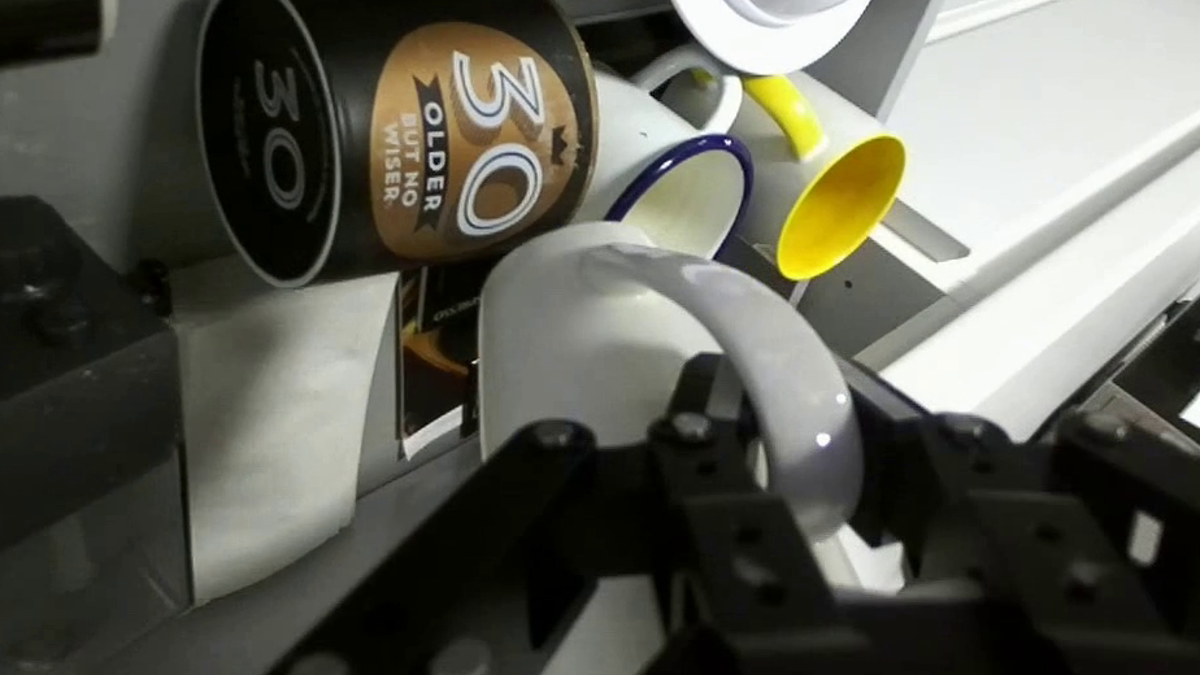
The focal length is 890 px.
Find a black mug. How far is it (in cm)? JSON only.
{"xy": [394, 86], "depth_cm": 22.4}
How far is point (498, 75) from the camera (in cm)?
24.7
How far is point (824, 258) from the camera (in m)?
0.436
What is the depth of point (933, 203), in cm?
51.5
